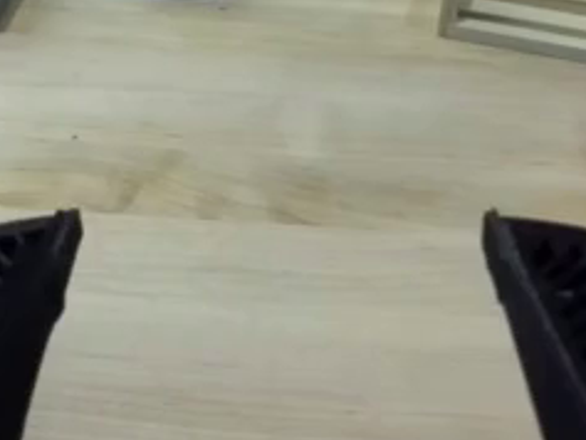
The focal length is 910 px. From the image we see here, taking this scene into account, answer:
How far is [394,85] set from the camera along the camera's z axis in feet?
1.582

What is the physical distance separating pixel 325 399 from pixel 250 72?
209 mm

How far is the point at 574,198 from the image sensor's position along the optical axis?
42.5cm

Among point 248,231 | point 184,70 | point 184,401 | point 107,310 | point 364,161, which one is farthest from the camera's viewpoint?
point 184,70

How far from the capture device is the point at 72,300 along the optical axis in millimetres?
369

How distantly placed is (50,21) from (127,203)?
0.166 m

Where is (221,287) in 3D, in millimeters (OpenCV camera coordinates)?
(-30, 28, 377)

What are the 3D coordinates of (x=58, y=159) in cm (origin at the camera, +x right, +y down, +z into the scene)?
(-11.3, -2.9, 43.0)

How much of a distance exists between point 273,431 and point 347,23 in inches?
10.85

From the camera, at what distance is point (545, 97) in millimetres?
480

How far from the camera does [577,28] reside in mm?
503

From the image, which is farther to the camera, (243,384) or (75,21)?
(75,21)

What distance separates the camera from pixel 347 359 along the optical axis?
354 mm

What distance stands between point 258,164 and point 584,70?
0.197 m

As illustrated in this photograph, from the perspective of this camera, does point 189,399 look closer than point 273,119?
Yes

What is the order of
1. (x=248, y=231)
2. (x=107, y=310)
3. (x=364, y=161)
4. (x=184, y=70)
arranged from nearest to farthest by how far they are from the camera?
(x=107, y=310)
(x=248, y=231)
(x=364, y=161)
(x=184, y=70)

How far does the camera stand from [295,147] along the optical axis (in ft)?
1.456

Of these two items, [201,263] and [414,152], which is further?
[414,152]

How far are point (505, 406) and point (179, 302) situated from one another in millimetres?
133

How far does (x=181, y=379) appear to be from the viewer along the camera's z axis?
34.5cm

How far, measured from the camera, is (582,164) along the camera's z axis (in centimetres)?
44.2

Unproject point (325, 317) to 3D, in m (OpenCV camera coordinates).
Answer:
(0.013, 0.039, 0.369)

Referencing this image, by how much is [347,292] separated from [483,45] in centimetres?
20.5
